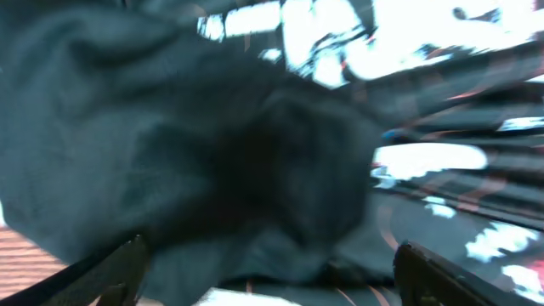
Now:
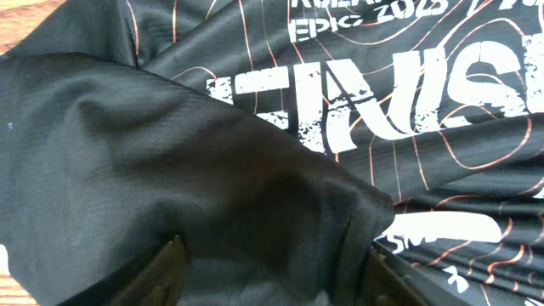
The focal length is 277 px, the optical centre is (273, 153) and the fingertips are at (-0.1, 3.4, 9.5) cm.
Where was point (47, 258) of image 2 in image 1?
[43, 203]
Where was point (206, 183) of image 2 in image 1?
[199, 113]
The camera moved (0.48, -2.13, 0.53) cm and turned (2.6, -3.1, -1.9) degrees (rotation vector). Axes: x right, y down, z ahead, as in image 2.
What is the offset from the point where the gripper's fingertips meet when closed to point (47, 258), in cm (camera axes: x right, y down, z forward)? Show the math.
Match in image 1: (43, 203)
Lens distortion: small
With the camera's turn undone = (43, 203) rotated by (-2.6, 3.1, 1.9) degrees = (64, 207)
Parallax in y = 207 − 258 = -51 px
Pixels from centre = 207 − 153 = 54 px
Depth = (focal length × move down − pixels from centre × move ahead) / parallax = (277 × (-2.13) − 54 × 0.53) / (-51) = (-590.01 − 28.62) / (-51) = -618.63 / (-51) = 12.1 cm
Right of the camera ≈ -10.0 cm
Down from the camera ≈ 4.7 cm
Offset = (right, down, depth) − fingertips = (-10.0, 4.7, 12.1) − (-0.1, 3.4, 9.5) = (-9.9, 1.3, 2.6) cm
If I closed now, would that point be between the fingertips? no
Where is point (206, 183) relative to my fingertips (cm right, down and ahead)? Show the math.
Match in image 1: (199, 113)
Lens distortion: small
With the camera's turn undone = (199, 113) rotated by (-2.6, 3.1, 1.9) degrees = (216, 124)
Parallax in y = 124 − 183 = -59 px
Pixels from centre = 124 − 153 = -29 px
Depth = (focal length × move down − pixels from centre × move ahead) / parallax = (277 × (-2.13) − (-29) × 0.53) / (-59) = (-590.01 − (-15.37)) / (-59) = -574.64 / (-59) = 9.7 cm
Right of the camera = (x − centre x) × depth / focal length = (206 − 273) × 9.7 / 277 = -2.3 cm
Down from the camera = (y − centre y) × depth / focal length = (183 − 153) × 9.7 / 277 = 1.1 cm
Offset = (right, down, depth) − fingertips = (-2.3, 1.1, 9.7) − (-0.1, 3.4, 9.5) = (-2.2, -2.3, 0.2) cm
If I closed now, would that point be between the fingertips? no
